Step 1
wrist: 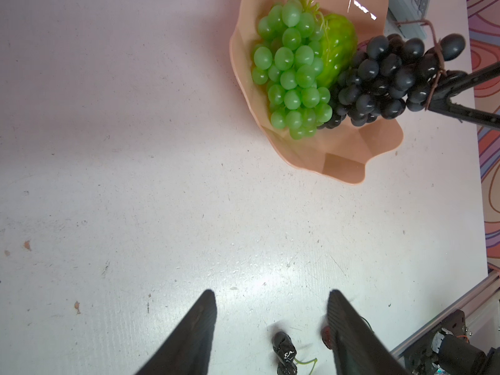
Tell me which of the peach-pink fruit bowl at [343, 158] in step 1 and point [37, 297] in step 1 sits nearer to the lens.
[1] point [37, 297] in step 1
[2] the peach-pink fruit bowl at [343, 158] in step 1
[1]
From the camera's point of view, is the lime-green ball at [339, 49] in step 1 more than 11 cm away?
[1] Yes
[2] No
[1]
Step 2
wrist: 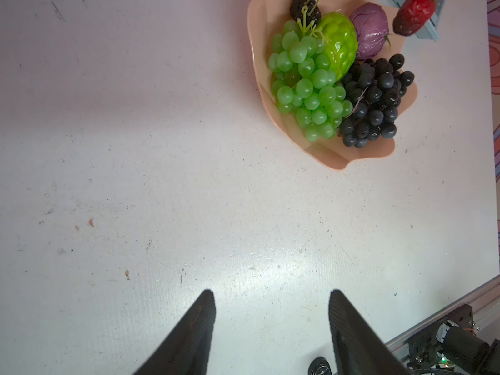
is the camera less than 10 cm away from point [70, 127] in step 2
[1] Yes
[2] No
[2]
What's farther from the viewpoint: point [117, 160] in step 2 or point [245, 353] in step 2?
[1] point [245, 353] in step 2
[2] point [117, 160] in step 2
[1]
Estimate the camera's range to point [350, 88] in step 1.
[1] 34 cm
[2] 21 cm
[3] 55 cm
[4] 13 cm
[2]
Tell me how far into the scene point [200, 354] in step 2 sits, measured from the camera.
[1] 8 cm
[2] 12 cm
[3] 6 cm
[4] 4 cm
[1]
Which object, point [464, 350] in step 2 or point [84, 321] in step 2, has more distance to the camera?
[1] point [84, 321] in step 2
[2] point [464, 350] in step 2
[2]
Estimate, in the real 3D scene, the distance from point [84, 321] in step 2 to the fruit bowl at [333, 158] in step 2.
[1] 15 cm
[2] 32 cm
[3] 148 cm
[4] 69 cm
[2]
